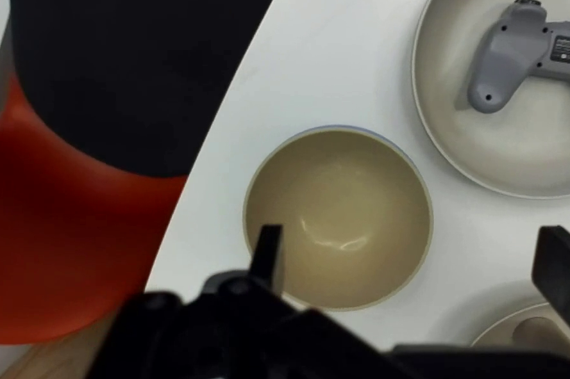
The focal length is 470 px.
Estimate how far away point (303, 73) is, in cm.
43.7
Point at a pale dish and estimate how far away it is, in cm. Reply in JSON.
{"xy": [551, 153], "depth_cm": 42.2}
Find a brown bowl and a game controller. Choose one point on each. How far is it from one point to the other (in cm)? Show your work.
Brown bowl: pixel (353, 201), depth ≈ 43.3 cm
Game controller: pixel (567, 63), depth ≈ 37.9 cm
Offset across the image ≈ 20.3 cm
Depth offset = 43.3 - 37.9 = 5.4 cm
Distance = √(offset across the image² + depth offset²) = √(20.3² + 5.4²) = 21.0 cm
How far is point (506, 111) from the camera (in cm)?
42.0
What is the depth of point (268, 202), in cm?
40.0
